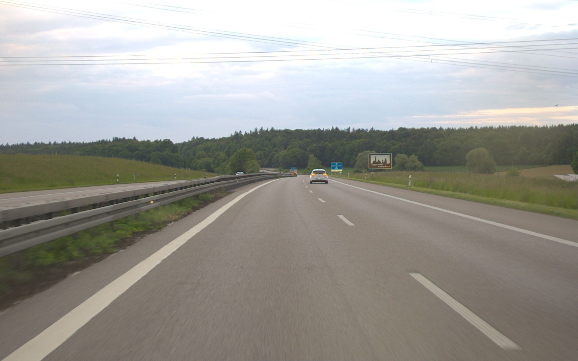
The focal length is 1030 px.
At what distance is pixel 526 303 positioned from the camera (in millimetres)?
11358

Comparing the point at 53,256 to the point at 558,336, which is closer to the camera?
the point at 558,336

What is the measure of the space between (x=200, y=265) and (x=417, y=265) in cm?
330

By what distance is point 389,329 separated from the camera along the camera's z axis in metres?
9.49

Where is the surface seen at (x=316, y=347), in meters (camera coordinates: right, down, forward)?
(0.24, 1.41, 8.57)

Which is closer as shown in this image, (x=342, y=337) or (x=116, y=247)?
(x=342, y=337)

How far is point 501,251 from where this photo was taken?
18.5 metres

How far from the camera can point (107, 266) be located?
596 inches

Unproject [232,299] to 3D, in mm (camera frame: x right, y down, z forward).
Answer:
(-610, 1368, 11569)

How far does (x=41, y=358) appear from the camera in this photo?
804 centimetres

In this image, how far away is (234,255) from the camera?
1730 centimetres

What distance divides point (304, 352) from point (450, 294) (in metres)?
4.26

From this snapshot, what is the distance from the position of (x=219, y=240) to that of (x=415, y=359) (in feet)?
42.2

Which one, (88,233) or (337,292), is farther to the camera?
(88,233)

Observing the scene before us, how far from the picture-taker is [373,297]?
1186 centimetres

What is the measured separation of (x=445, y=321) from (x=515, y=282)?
3.76 meters

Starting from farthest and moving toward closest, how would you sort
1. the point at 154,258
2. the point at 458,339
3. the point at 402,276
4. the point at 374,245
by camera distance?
the point at 374,245, the point at 154,258, the point at 402,276, the point at 458,339

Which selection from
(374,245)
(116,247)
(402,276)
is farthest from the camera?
(374,245)

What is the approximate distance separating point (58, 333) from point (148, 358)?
4.72 ft

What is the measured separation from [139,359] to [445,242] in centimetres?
1310

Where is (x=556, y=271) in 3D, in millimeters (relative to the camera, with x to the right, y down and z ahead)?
(3888, 1365, 14899)

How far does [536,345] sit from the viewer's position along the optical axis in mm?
8718

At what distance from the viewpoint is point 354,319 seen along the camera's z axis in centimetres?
1015
